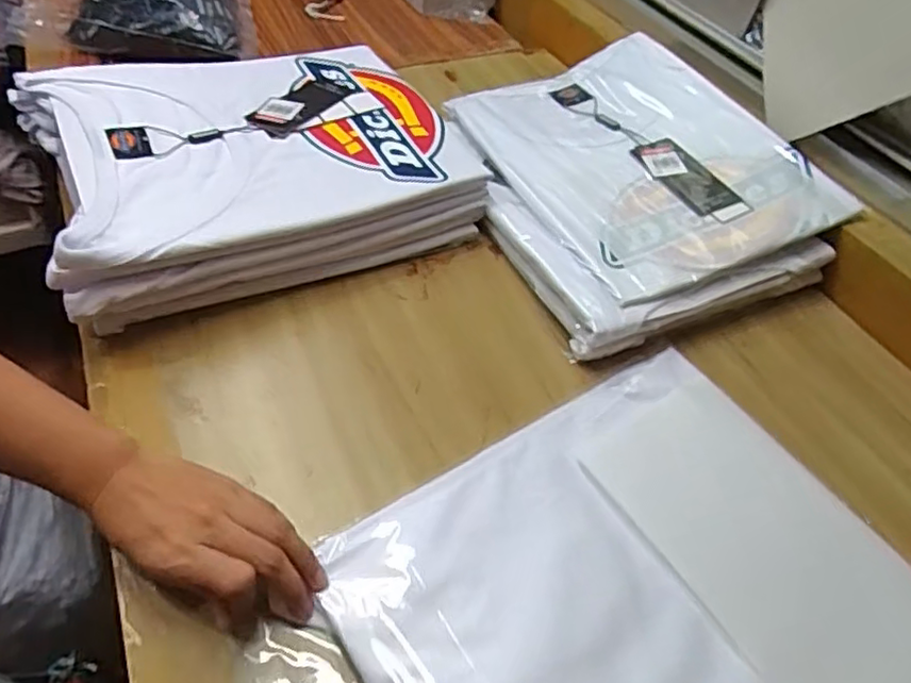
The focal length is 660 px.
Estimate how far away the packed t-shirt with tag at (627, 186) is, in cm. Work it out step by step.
Opposite edges: (448, 105), (859, 212)
Actual span ≈ 41.7 cm
Span in the image = sqrt((859 - 448)^2 + (212 - 105)^2) = 425 px
Distance from the camera = focal length * actual span / span in the image = 660 * 41.7 / 425 = 64.8 cm
